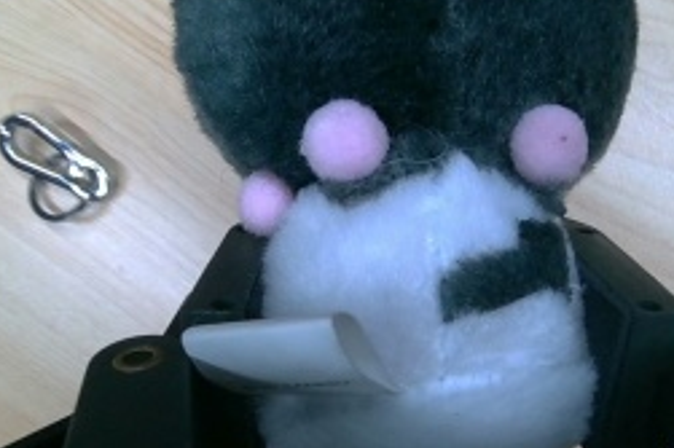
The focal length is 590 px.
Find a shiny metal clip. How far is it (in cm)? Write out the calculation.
Pixel: (63, 167)
Endpoints: (29, 117), (82, 210)
Span in the image = sqrt((82 - 29)^2 + (210 - 117)^2) = 107 px
True span ≈ 4.1 cm
Distance = focal length * true span / span in the image = 590 * 4.1 / 107 = 22.6 cm
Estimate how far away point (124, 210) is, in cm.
23.8
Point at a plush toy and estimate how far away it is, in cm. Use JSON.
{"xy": [406, 44], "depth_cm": 7.0}
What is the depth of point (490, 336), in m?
0.070
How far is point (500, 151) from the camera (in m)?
0.074
